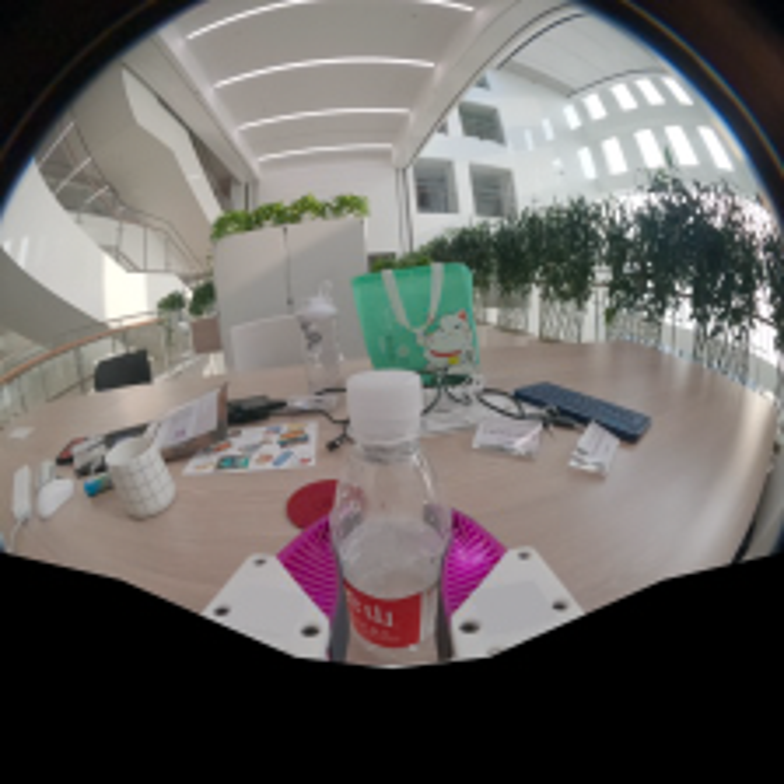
Prompt: To push the small bottle @ [316, 316] away from the white cup, which side of the small bottle @ [316, 316] does my hand go on, right or left, from the camera's view?
Response: left

Prompt: A point further along the ray from the white cup past the small bottle @ [316, 316] lies on which side of the small bottle @ [316, 316], left or right?
Response: right

Prompt: Of the statements the white cup is nearer or the small bottle @ [316, 316] is nearer, regarding closeness to the lens, which one holds?
Response: the white cup is nearer

Prompt: In image coordinates where y increases downward, which object has the smaller y value: the white cup or the small bottle @ [316, 316]?
Response: the small bottle

Prompt: A rangefinder aimed at the small bottle @ [316, 316] accidentally measured the white cup instead. Is the resulting reading for the small bottle @ [316, 316] too low or too high?
Response: too low

